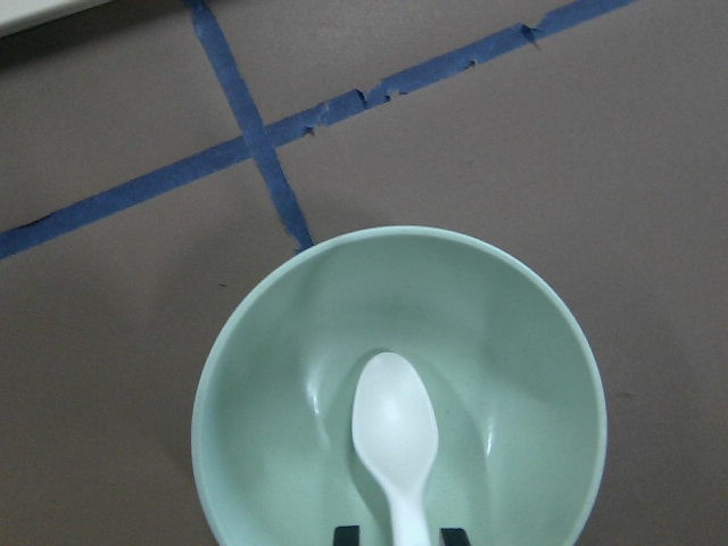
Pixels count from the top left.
[request] For the log: distance between the spot at (x=519, y=154) and the spot at (x=314, y=35)? [cm]
[reply] About 10.1 cm
[request] Less than 30 cm between the lens and the bowl at (x=546, y=340)? Return a boolean.
[reply] True
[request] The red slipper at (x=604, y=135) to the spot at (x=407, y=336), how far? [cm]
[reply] No red slipper in view, so I can't say.
